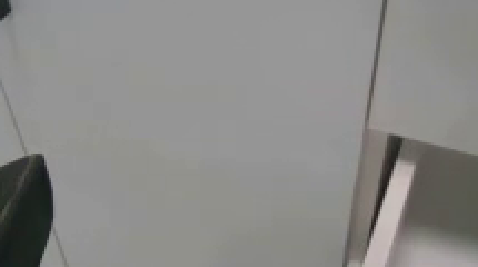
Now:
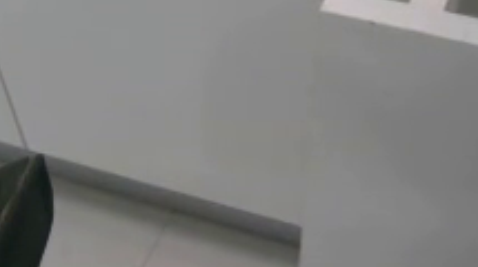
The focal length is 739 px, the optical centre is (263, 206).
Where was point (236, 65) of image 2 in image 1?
[241, 248]
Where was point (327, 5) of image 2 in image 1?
out of view
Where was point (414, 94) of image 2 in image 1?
out of view
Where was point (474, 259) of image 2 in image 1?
out of view
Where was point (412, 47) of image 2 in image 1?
out of view
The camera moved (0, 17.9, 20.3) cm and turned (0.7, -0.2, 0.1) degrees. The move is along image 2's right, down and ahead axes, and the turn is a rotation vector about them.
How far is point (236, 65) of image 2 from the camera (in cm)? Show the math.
Same point in image 1: (241, 248)
Lens distortion: small
With the camera's turn undone = (241, 248) rotated by (-0.7, 0.2, -0.1) degrees = (244, 257)
Parallax in y = 257 − 65 = 192 px
Pixels from centre = 257 − 206 = 51 px
Depth = (focal length × move down − pixels from centre × move ahead) ÷ parallax = (739 × 17.9 − 51 × 20.3) ÷ 192 = (13228.1 − 1035.3) ÷ 192 = 12192.8 ÷ 192 = 63.5 cm
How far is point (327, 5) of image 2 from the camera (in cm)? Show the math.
Same point in image 1: out of view, so can't triangulate
Depth ≈ 30.5 cm
